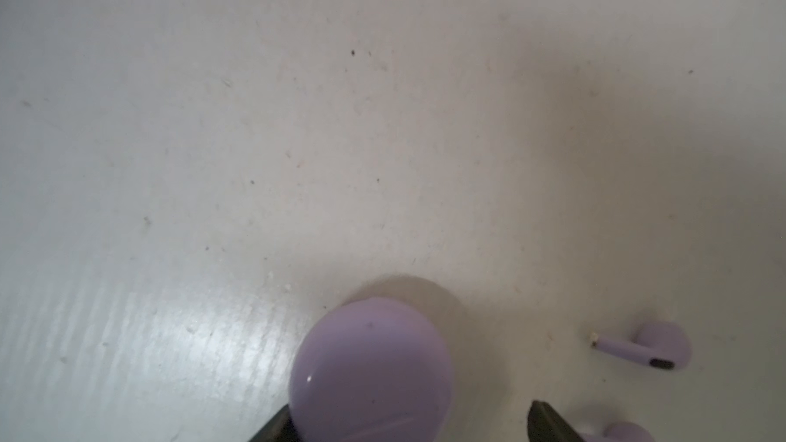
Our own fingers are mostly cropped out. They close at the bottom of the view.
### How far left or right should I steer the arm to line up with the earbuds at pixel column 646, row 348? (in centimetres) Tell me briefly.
Just about 8.0 centimeters to the right.

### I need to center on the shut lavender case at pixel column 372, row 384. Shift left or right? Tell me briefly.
Left, no doubt.

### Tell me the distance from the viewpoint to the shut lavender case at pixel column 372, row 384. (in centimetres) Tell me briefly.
Approximately 8.2 centimeters.

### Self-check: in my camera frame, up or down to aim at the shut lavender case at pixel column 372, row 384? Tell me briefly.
Up in the wrist-cam view.

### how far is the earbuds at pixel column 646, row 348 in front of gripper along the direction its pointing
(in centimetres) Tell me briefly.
Around 1.4 centimeters forward.

